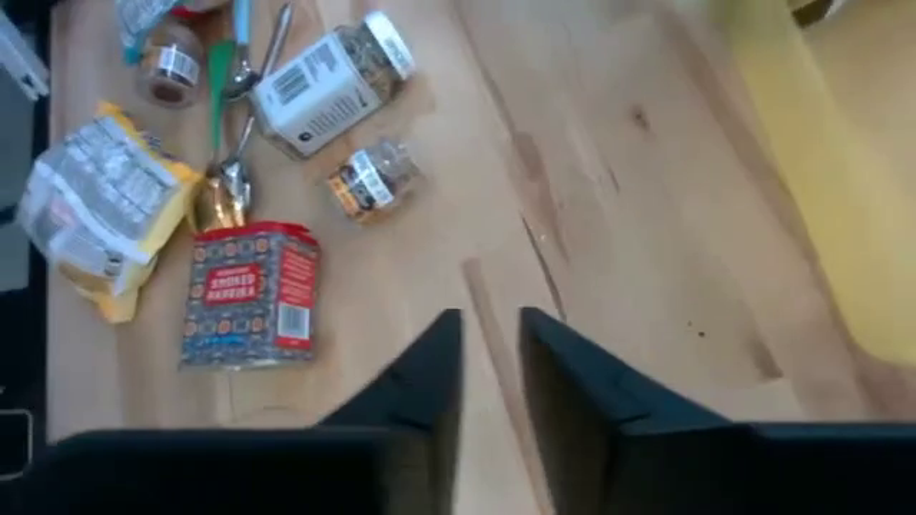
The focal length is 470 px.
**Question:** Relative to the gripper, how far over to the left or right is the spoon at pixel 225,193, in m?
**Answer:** It's 0.171m to the left.

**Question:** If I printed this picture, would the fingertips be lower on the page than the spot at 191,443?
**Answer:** No.

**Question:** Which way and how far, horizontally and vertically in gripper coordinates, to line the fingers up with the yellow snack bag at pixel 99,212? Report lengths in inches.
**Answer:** You'd move 9.9in to the left and 1.1in down.

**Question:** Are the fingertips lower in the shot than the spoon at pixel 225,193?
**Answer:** Yes.

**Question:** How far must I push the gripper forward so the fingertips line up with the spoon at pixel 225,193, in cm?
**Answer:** Looks like 22.0cm.

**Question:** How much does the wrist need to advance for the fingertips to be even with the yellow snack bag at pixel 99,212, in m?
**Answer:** 0.206m more.

